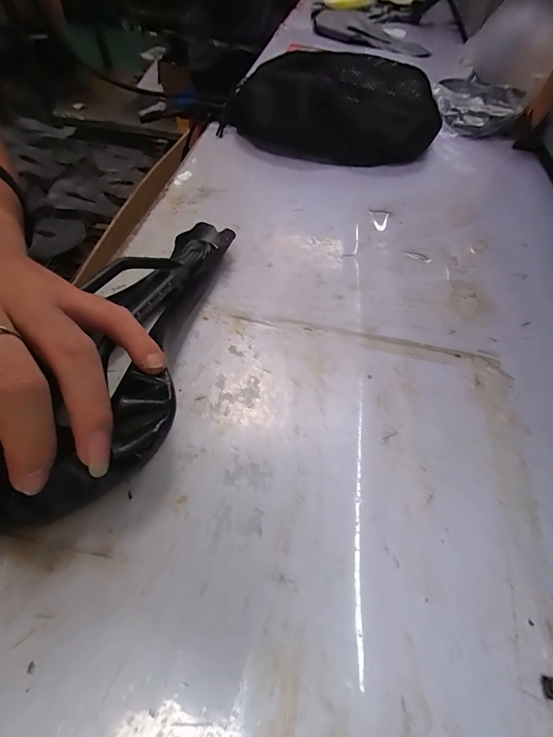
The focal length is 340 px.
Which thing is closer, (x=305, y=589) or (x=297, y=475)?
(x=305, y=589)

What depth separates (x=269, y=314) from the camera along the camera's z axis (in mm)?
283

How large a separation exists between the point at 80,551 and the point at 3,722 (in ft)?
0.205

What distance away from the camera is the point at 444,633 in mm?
167

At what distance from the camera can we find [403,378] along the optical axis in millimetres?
256

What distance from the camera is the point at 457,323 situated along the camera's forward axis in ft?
0.956

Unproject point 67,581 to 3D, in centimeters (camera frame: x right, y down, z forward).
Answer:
(-10.2, 10.4, 16.7)

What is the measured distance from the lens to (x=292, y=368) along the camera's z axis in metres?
0.252

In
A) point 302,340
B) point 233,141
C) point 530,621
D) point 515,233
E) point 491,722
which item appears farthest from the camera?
point 233,141

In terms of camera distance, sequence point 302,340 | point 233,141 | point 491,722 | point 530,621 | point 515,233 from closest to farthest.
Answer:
1. point 491,722
2. point 530,621
3. point 302,340
4. point 515,233
5. point 233,141

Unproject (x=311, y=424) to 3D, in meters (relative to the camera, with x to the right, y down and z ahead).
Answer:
(0.023, 0.037, 0.227)

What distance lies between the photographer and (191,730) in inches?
5.56

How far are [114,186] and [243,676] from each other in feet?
5.349

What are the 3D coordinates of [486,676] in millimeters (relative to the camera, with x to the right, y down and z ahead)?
(98, 143, 159)

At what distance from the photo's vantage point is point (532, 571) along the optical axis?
0.187 m

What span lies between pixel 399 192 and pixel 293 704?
1.504 feet

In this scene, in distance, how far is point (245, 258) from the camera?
320 millimetres

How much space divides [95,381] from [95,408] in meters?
0.012

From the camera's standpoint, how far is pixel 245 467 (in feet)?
0.679

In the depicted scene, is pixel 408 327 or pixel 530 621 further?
pixel 408 327

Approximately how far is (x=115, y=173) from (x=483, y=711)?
1752 millimetres

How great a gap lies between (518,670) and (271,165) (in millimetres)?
486

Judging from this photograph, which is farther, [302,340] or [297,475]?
[302,340]
